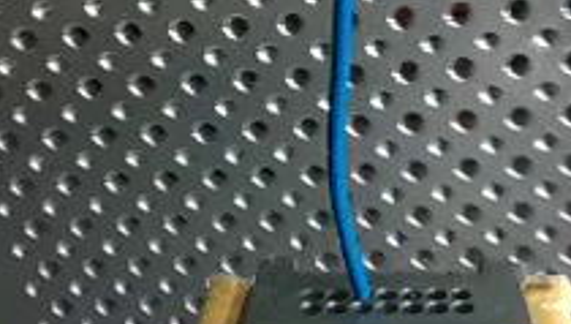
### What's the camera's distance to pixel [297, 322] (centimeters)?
11.6 cm, roughly.

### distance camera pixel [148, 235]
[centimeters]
Roughly 34.6 cm.

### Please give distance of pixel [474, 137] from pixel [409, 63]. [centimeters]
Best guess: 3.7 cm.

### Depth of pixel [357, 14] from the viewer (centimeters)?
Around 28.7 cm.

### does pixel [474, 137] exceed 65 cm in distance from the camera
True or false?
false

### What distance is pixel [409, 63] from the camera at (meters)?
Roughly 0.298 m.

